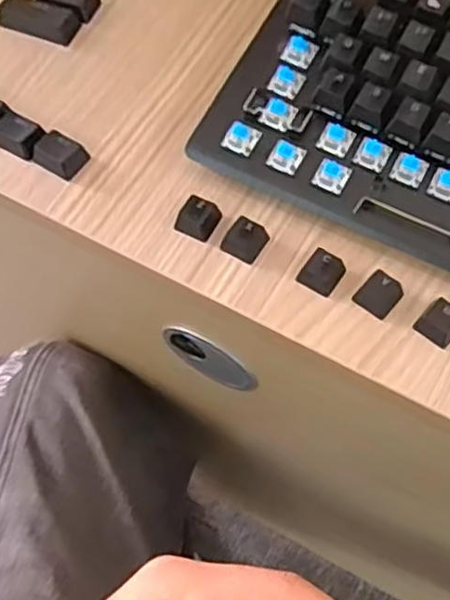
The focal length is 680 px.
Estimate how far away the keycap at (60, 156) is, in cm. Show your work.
Opposite edges: (36, 142), (83, 168)
True span ≈ 2.6 cm
Span in the image = √((83 - 36)² + (168 - 142)²) = 54 px
Distance = focal length · true span / span in the image = 680 · 2.6 / 54 = 32.7 cm
